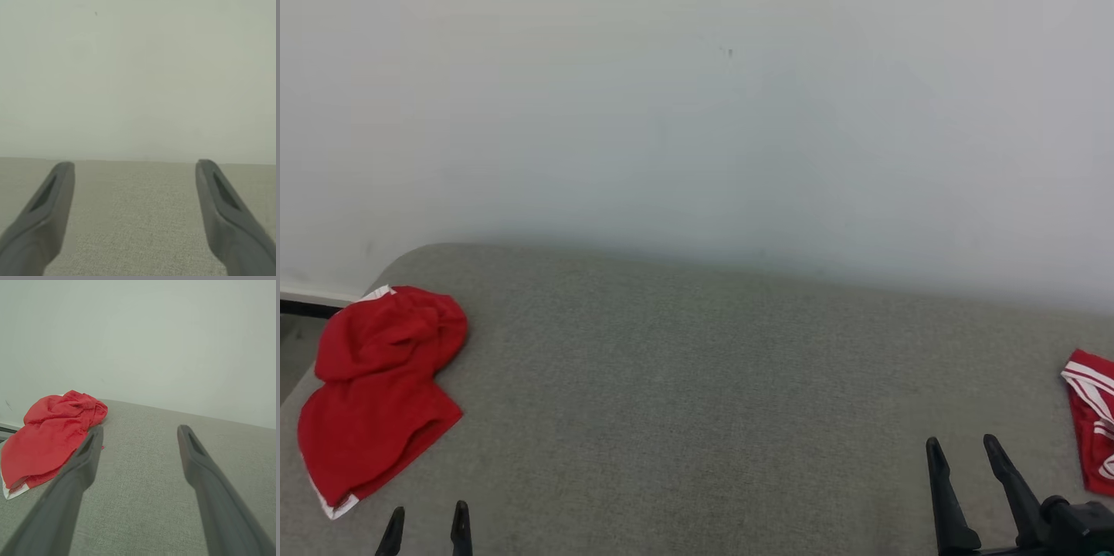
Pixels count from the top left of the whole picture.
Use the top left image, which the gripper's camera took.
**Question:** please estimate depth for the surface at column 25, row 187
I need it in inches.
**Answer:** 17.9 inches

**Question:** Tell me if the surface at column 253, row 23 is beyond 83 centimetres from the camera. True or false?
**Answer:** false

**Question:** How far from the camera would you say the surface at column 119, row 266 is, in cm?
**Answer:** 28.3 centimetres

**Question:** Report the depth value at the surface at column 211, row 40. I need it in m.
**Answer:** 0.546 metres

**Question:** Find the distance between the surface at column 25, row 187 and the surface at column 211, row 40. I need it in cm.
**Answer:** 39.5 centimetres

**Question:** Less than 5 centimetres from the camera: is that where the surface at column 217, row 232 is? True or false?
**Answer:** false

